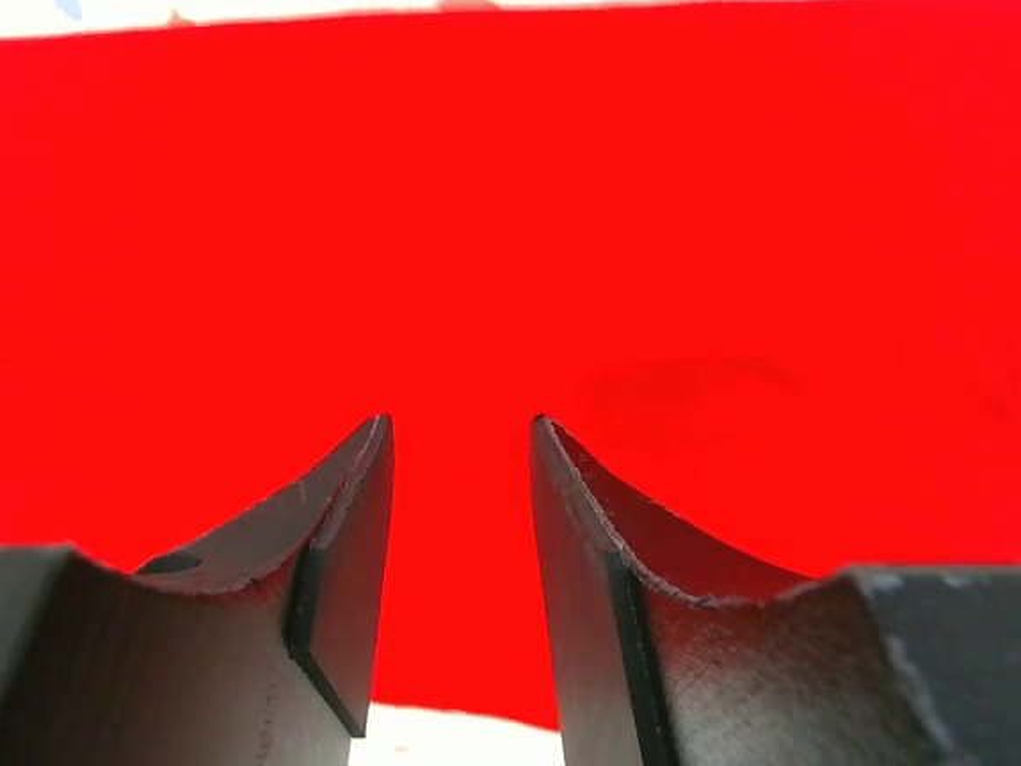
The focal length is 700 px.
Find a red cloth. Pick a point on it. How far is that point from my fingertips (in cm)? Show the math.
Where the fingertips would meet: at (459, 434), depth: about 14.9 cm
Red cloth: at (710, 233), depth: about 18.3 cm
Ahead = object depth - fingertip depth = 18.3 - 14.9 = 3.4 cm
Right of the fingertips: about 6.5 cm
Down from the fingertips: about -4.9 cm
Distance = sqrt(ahead^2 + right^2 + down^2) = sqrt(3.4^2 + 6.5^2 + (-4.9)^2) = 8.8 cm
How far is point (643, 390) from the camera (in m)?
0.199
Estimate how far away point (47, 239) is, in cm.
23.4
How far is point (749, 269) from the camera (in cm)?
18.3
